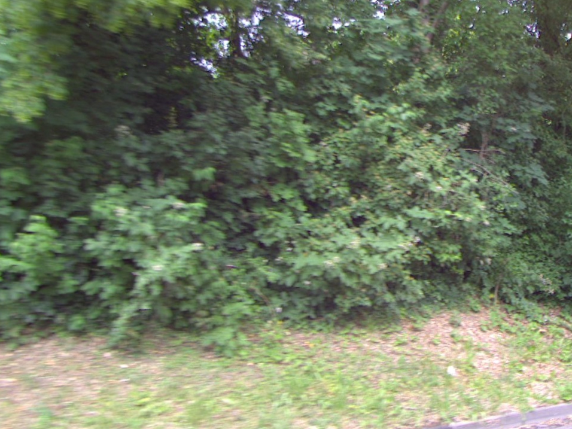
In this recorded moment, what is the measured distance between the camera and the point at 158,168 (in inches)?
247

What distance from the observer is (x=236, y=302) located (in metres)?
6.98

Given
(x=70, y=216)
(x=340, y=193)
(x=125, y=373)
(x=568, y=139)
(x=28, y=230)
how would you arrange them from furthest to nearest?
(x=568, y=139), (x=340, y=193), (x=70, y=216), (x=125, y=373), (x=28, y=230)

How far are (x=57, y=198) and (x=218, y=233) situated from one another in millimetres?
1820

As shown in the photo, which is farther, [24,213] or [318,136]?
[318,136]

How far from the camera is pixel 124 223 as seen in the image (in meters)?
5.32

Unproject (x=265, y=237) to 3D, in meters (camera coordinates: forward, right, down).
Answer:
(6.98, -0.23, 0.26)

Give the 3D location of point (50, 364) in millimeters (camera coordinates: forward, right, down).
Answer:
(5289, -2089, 1291)

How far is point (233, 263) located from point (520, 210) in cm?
545

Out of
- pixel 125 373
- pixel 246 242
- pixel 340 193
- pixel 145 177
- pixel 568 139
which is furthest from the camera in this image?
pixel 568 139

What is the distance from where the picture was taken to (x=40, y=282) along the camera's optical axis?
5.58 m

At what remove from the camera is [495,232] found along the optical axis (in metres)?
8.59

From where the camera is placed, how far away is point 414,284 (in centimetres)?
821

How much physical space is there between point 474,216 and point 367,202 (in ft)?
4.77

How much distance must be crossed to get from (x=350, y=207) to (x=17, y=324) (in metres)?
4.06

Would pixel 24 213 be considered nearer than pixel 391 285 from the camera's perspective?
Yes

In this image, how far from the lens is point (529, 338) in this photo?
8179 mm

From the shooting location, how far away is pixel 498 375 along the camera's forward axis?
22.2ft

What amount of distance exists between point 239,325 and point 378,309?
221cm

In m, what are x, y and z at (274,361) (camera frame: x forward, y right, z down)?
(6.05, -0.11, 1.47)

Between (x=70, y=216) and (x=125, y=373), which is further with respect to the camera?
(x=70, y=216)

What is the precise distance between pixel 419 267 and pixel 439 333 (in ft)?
3.98

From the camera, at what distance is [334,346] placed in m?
6.79
